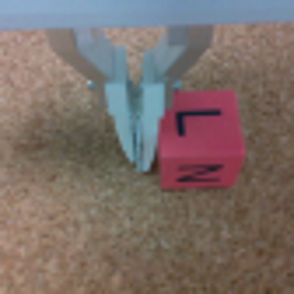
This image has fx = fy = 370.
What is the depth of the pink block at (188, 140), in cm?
16.7
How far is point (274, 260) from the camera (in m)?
0.162
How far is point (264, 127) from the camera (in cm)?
19.7
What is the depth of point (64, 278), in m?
0.162
